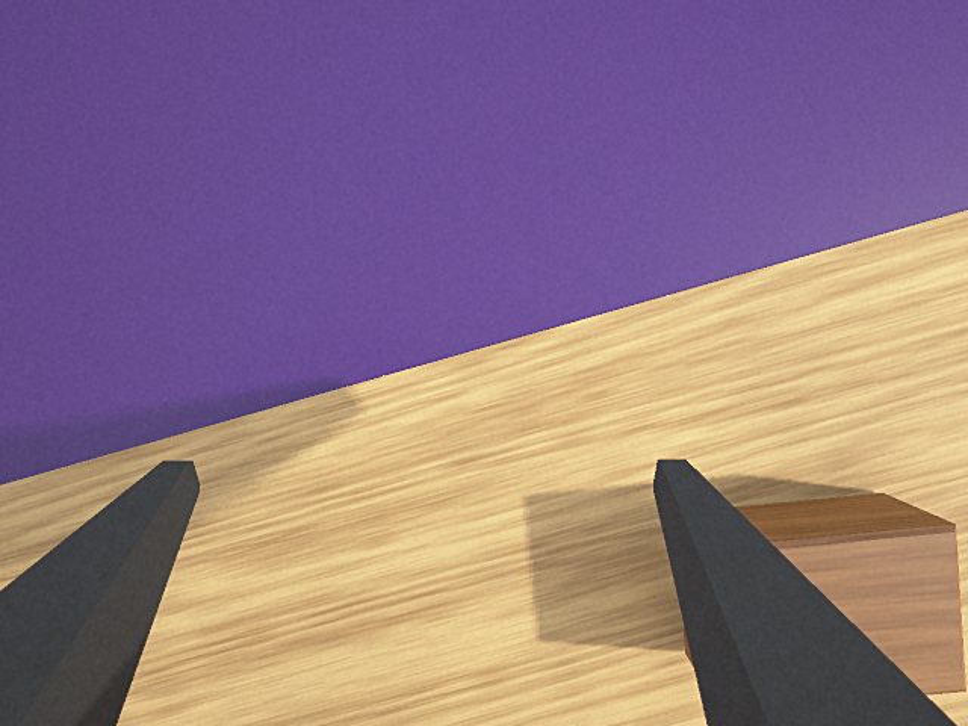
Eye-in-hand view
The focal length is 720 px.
**If the hand keeps moving straight where it points, how far until the fingertips are level with point (x=357, y=667)?
[a] 1.4 centimeters
[b] 11.6 centimeters
[c] 5.7 centimeters
[d] 2.8 centimeters**
a

**What's the approach-axis offset to point (x=914, y=91) from the fingertips?
[a] 4.8 centimeters
[b] 9.4 centimeters
[c] 2.4 centimeters
[d] 18.4 centimeters**
b

**Determine the left-right offset of the block from the fingertips.
[a] 10.3 centimeters to the left
[b] 10.3 centimeters to the right**
b

**In a straight line, how far is point (x=418, y=177) from the fingertips?
[a] 5.3 centimeters
[b] 8.9 centimeters**
b

**Quick one: lateral offset from the jaws to point (x=357, y=667)?
[a] 2.4 centimeters to the right
[b] 2.4 centimeters to the left**
b

